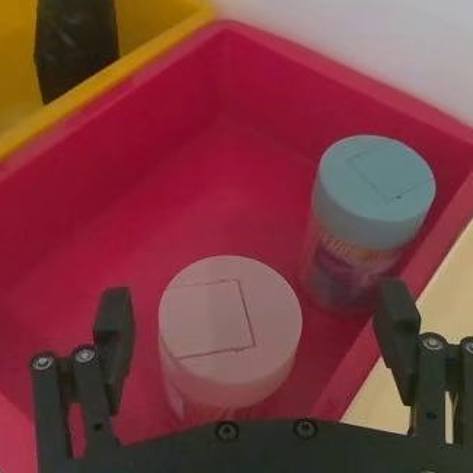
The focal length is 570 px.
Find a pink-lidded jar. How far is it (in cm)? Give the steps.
Pixel: (216, 332)
Edges: (230, 255), (230, 409)
Span in the image = 409 - 255 = 154 px
Real span ~ 5.2 cm
Depth = focal length * real span / span in the image = 570 * 5.2 / 154 = 19.2 cm
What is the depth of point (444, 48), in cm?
28.6
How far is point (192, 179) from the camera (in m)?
0.336
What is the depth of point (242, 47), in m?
0.329
